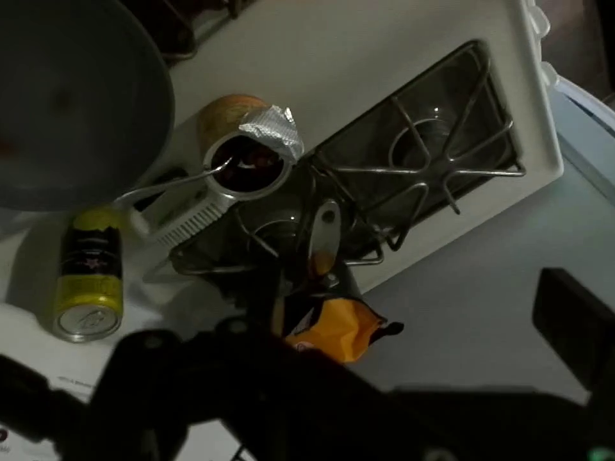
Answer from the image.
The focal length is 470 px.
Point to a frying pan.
[41, 83]
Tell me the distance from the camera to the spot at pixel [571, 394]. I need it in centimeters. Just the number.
59.8
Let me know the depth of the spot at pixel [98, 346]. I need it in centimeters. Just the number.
46.0
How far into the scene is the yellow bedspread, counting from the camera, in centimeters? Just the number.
Not in the image
